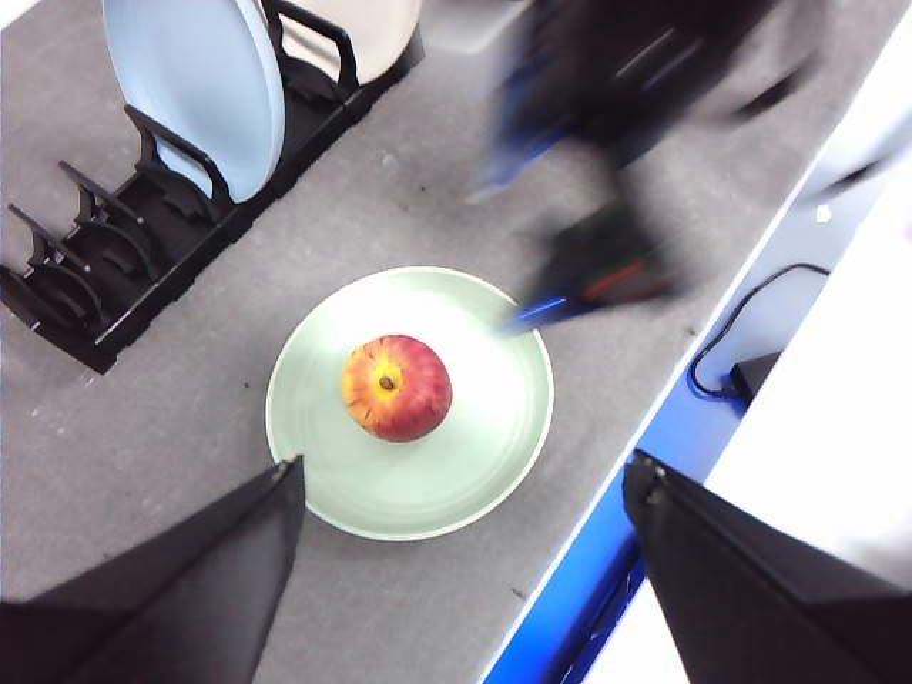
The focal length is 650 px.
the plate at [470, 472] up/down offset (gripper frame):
Down 6 inches.
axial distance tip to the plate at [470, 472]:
10 inches.
